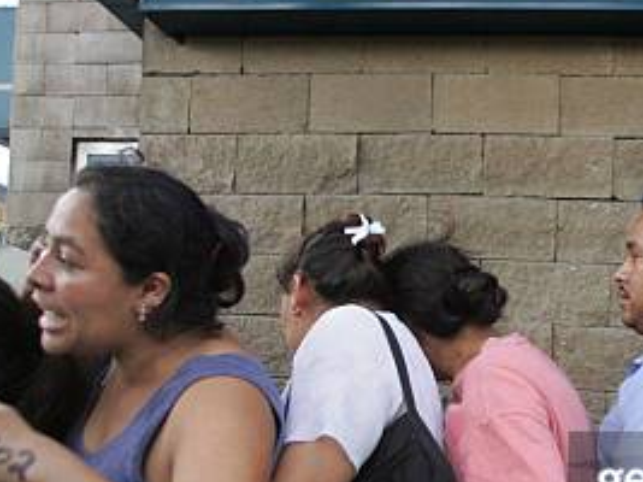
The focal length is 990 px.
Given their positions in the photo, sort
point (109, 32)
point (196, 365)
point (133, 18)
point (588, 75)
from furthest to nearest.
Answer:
point (109, 32), point (133, 18), point (588, 75), point (196, 365)

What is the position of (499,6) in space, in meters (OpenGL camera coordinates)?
(0.62, 0.81, -3.47)

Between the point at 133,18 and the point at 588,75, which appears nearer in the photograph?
the point at 588,75

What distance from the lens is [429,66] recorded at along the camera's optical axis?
3.75 metres

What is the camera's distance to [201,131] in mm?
3939

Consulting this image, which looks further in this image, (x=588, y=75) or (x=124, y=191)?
(x=588, y=75)

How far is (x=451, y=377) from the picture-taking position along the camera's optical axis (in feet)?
7.36

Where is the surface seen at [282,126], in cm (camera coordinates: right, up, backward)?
(-14, 43, -386)

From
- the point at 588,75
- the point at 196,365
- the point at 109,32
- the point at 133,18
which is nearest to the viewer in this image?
the point at 196,365

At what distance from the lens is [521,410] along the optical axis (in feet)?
6.00

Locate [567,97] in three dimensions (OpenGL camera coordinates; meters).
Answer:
(0.90, 0.52, -3.61)

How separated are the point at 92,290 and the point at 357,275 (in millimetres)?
660

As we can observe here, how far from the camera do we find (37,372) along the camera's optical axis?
5.92ft

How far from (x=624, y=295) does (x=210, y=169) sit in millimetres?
2134

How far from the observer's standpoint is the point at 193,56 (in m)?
3.97

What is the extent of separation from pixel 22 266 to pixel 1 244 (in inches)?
6.0

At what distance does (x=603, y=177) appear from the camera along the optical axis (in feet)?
11.6

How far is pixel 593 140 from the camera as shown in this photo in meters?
3.57

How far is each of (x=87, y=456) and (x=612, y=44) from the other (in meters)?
2.61

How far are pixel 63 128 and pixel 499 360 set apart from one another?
6262 millimetres

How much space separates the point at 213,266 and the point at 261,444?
1.24 ft

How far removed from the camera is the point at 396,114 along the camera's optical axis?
376cm

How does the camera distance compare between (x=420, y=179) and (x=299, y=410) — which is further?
(x=420, y=179)
